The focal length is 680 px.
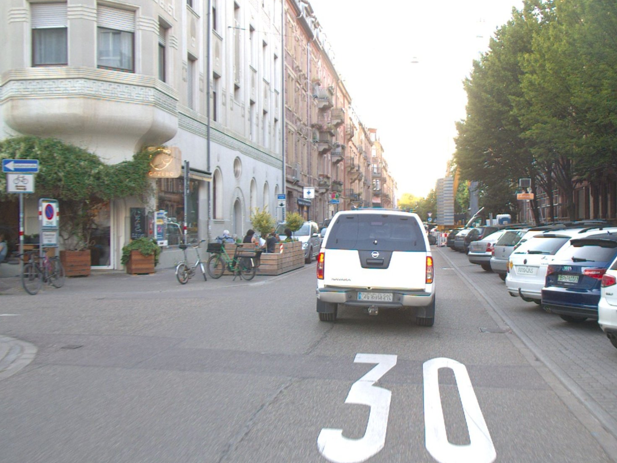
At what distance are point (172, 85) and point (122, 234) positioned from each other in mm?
4651

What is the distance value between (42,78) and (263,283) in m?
8.02

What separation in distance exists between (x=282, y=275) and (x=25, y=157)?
7661 millimetres

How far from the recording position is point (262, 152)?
36.5 meters

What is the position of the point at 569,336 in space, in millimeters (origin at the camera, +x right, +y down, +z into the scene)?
(3683, 1410, 9422)

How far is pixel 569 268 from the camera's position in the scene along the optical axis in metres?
10.2

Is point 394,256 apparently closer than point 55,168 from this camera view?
Yes

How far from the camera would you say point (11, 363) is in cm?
748

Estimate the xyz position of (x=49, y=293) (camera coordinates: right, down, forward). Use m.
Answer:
(-6.00, 1.37, 15.98)

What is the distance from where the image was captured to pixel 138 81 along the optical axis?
62.8 feet

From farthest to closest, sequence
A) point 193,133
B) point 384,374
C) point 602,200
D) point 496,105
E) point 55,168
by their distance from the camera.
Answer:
1. point 602,200
2. point 496,105
3. point 193,133
4. point 55,168
5. point 384,374

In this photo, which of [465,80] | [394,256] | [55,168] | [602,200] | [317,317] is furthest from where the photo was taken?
[602,200]

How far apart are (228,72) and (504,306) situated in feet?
66.2

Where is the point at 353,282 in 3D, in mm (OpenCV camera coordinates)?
(653, 698, 9738)

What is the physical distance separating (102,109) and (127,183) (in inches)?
80.3

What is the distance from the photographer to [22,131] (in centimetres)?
1912

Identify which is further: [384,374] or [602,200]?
[602,200]

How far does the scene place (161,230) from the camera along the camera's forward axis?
827 inches

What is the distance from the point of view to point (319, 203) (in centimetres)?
5910

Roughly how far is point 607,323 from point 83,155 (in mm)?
14583

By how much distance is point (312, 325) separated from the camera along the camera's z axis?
10.4 metres

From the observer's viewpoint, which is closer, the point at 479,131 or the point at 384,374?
the point at 384,374

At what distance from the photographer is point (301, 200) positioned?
47963 millimetres
